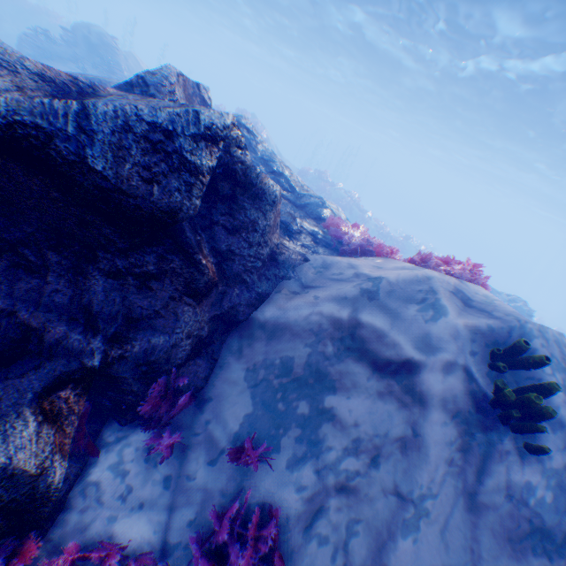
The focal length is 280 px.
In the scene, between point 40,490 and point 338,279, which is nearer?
point 40,490

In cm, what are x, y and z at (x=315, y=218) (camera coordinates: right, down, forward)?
(76, -151, 666)

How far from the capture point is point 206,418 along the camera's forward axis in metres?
3.64

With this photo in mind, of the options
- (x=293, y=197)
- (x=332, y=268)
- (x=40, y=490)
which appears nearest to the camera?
(x=40, y=490)

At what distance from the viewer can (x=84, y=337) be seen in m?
2.83

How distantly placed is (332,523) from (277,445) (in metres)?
0.96

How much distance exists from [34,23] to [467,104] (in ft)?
121

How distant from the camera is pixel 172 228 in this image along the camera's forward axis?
131 inches

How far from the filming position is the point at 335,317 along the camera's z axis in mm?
4199

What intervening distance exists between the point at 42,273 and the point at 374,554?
14.8 feet

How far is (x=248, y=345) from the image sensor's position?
163 inches

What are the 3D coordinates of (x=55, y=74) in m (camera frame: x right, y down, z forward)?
(-2.36, -2.16, 2.93)

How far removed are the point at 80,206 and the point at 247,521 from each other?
11.8 ft

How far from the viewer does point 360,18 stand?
741 inches

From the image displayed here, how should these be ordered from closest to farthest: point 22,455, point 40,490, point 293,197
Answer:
point 22,455, point 40,490, point 293,197

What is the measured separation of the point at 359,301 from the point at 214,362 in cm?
230

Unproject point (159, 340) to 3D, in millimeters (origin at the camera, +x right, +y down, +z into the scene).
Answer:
(-1411, 662, 3236)

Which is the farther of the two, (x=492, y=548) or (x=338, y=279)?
(x=338, y=279)

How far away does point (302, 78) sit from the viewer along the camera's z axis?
42656 mm

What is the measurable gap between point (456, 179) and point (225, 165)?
2797 inches

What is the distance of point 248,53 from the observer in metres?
44.5

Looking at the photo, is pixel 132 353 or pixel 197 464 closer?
pixel 132 353

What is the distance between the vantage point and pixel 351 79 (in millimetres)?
31609
